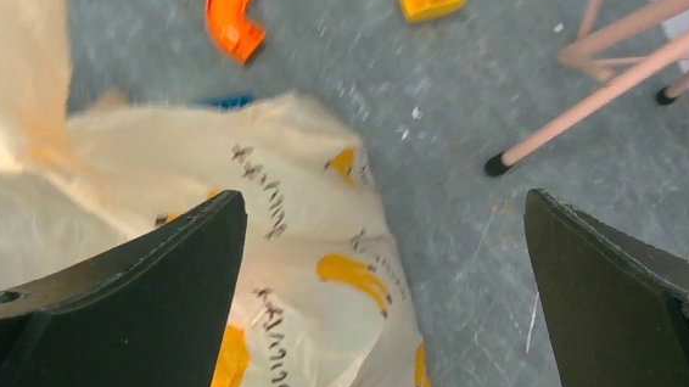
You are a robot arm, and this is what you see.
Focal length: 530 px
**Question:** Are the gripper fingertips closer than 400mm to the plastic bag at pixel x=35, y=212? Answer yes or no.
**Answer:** Yes

